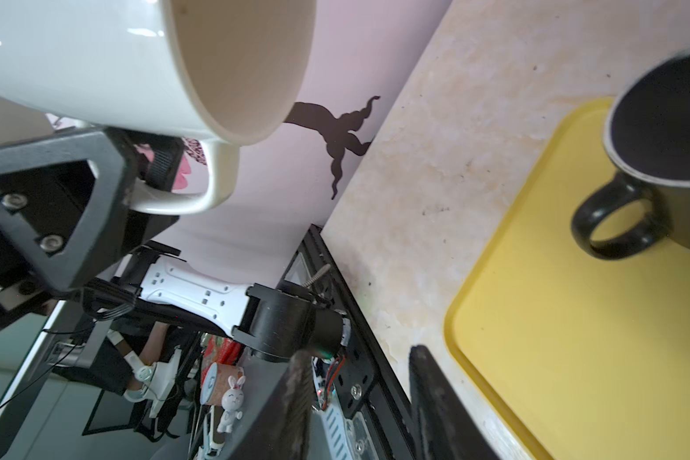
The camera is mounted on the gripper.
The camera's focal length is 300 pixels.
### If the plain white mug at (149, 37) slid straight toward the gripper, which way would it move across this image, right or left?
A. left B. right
B

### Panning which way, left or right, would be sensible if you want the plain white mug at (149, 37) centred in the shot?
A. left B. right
A

